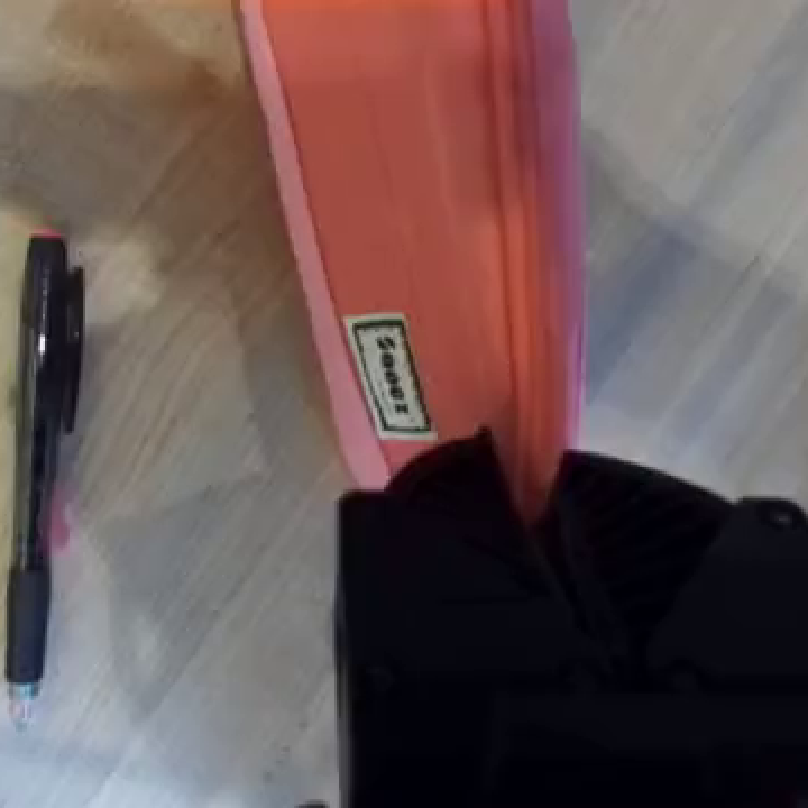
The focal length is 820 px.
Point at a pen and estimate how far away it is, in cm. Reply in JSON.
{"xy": [39, 483], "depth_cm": 23.1}
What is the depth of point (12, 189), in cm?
22.5
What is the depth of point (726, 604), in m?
0.114
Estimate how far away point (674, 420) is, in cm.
30.0
